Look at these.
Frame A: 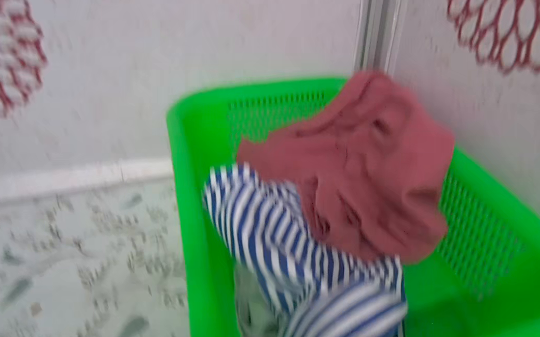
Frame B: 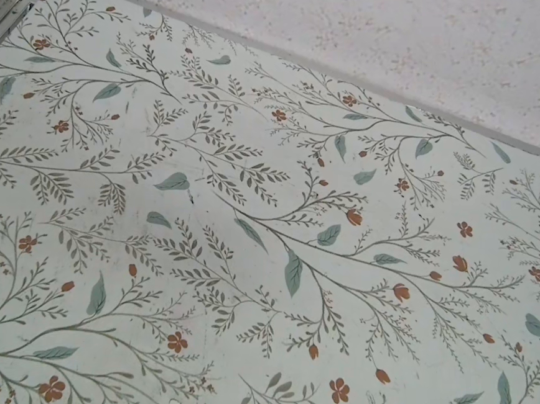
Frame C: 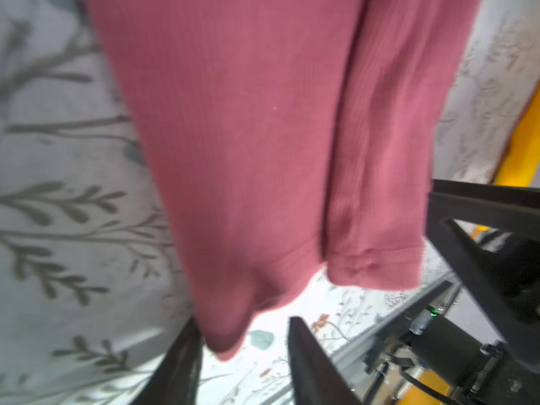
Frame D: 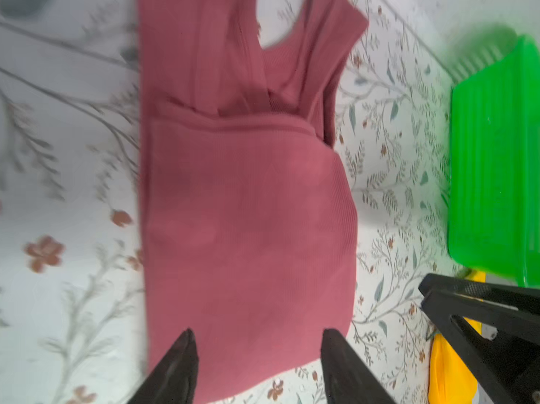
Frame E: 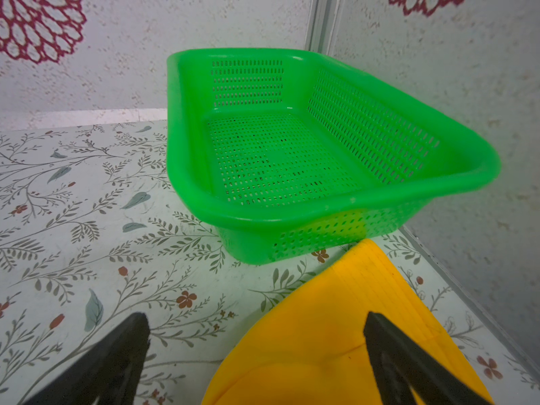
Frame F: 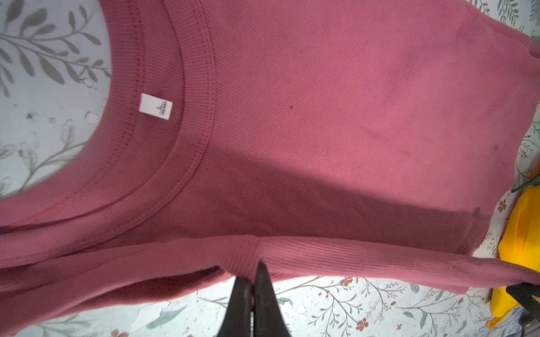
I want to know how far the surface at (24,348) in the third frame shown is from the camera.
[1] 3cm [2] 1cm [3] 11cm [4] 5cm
[4]
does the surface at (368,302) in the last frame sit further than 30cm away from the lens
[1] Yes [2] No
[2]
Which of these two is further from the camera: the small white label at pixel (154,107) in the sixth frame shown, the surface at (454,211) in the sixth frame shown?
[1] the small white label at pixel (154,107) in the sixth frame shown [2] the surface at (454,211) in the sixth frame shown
[2]
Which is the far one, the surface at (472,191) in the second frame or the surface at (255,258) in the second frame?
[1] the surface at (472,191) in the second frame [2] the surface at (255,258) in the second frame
[1]
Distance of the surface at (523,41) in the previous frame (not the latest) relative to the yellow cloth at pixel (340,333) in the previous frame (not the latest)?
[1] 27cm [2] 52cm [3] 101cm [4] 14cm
[1]
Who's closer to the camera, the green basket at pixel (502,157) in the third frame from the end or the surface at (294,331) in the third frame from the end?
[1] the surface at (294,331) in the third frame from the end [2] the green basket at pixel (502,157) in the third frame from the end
[1]
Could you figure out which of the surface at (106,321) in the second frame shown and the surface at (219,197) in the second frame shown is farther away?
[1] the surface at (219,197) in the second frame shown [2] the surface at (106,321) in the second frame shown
[1]
